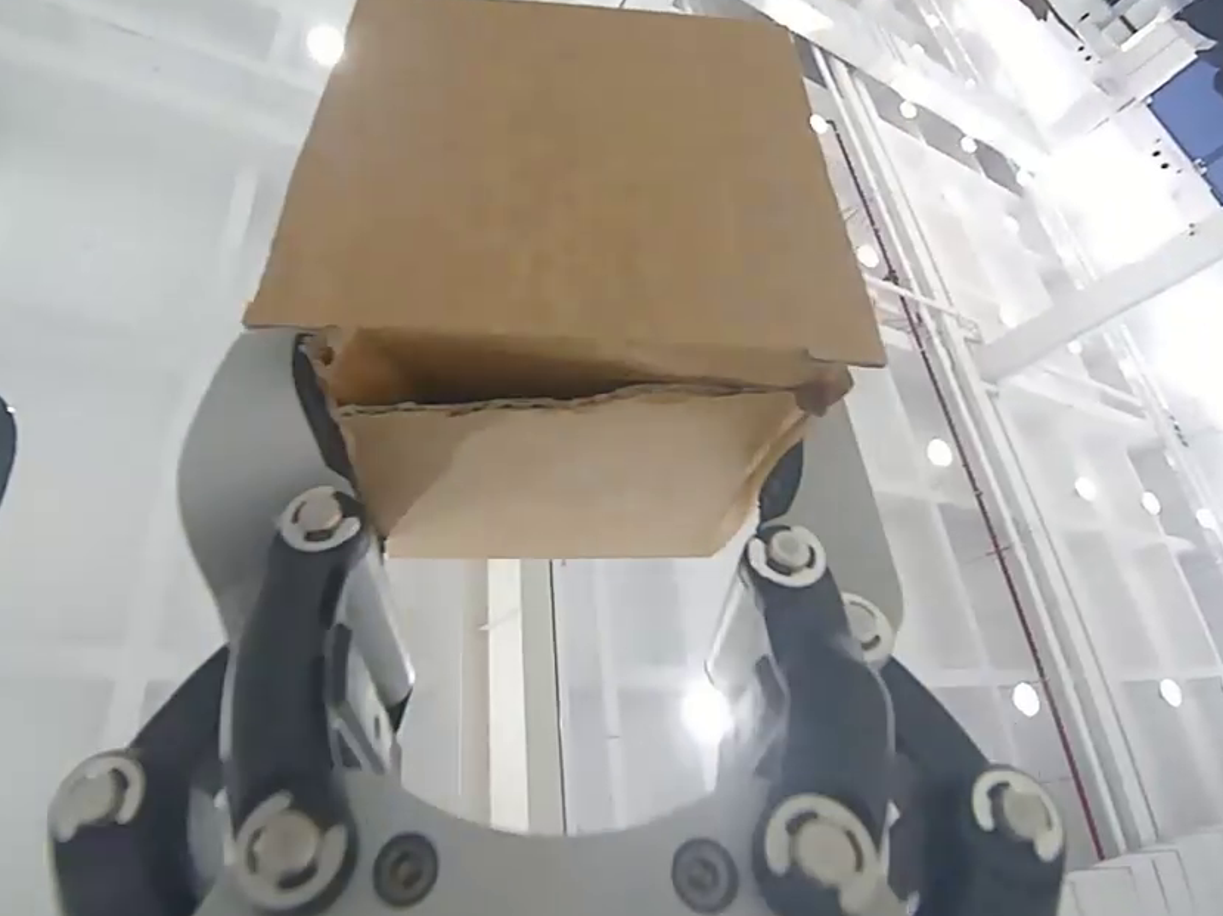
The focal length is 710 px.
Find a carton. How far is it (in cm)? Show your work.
Pixel: (561, 248)
Endpoints: (267, 266), (870, 304)
Size in the image = sqrt((870 - 267)^2 + (304 - 266)^2) = 604 px
Real size ≈ 7.9 cm
Distance = focal length * real size / size in the image = 710 * 7.9 / 604 = 9.3 cm
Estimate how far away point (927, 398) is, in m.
7.738
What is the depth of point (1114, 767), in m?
6.195
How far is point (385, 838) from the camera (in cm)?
6.1
